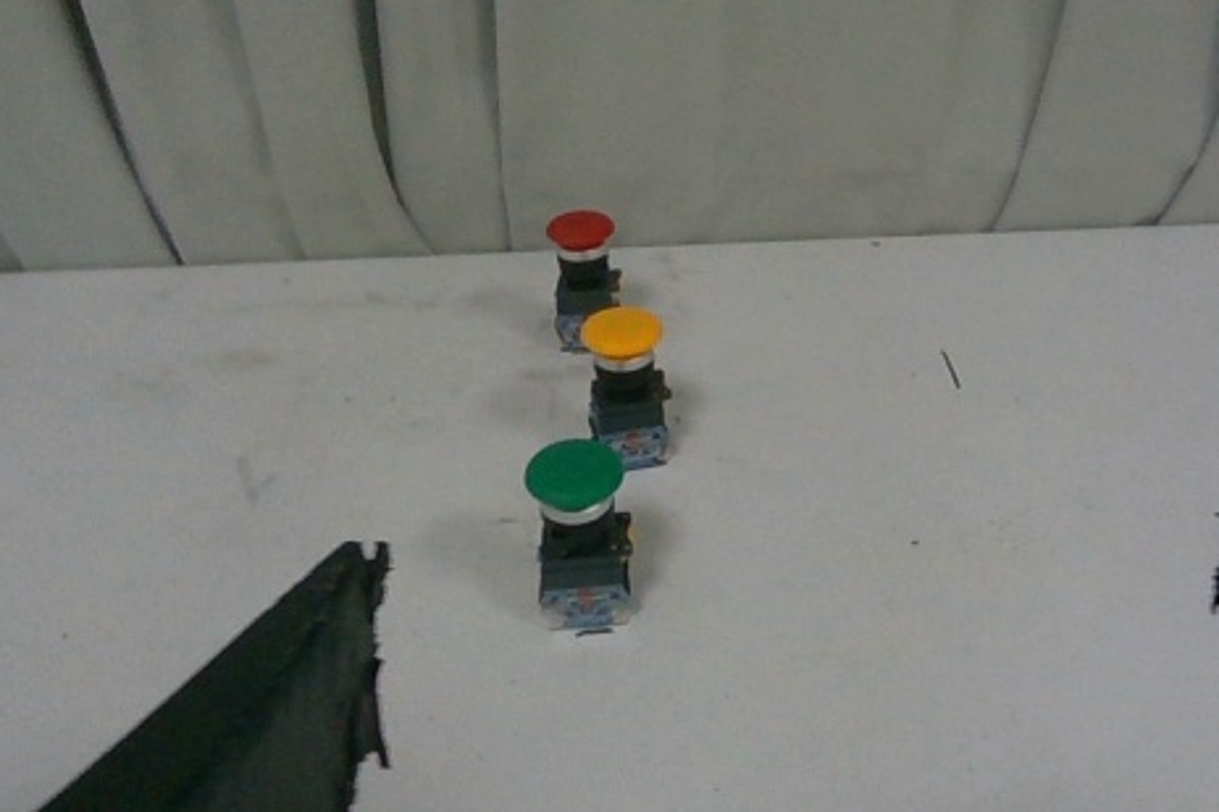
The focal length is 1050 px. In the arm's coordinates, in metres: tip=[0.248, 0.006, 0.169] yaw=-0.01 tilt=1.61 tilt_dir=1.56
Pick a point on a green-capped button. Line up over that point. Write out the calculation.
Green-capped button: at (576, 476)
Spot straight below the gripper: below the image
Error right in the image ≈ -0.052 m
Error up in the image ≈ 0.247 m
Image right, in the arm's axes = (cos(yaw), sin(yaw)) = (cos(-0.01), sin(-0.01)) = (1.000, -0.010)
Image up, in the arm's axes = (-sin(yaw), cos(yaw)) = (0.010, 1.000)
Move = error right × image right + error up × image up = -0.052 × (1.000, -0.010) + 0.247 × (0.010, 1.000) = (-0.050, 0.248) m
Goal = tip + move = (0.248, 0.006) + (-0.050, 0.248) = (0.198, 0.254) m
Distance to move = √((-0.050)² + 0.248²) = 0.253 m
Lined up already (within 0.02 m)? 0.253 ≥ 0.02, so no
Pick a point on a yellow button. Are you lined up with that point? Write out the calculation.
Yellow button: at (616, 332)
Spot straight below the gripper: below the image
Error right in the image ≈ -0.043 m
Error up in the image ≈ 0.349 m
Image right, in the arm's axes = (cos(yaw), sin(yaw)) = (cos(-0.01), sin(-0.01)) = (1.000, -0.010)
Image up, in the arm's axes = (-sin(yaw), cos(yaw)) = (0.010, 1.000)
Move = error right × image right + error up × image up = -0.043 × (1.000, -0.010) + 0.349 × (0.010, 1.000) = (-0.040, 0.349) m
Goal = tip + move = (0.248, 0.006) + (-0.040, 0.349) = (0.208, 0.355) m
Distance to move = √((-0.040)² + 0.349²) = 0.351 m
Lined up (within 0.02 m)? 0.351 ≥ 0.02, so no
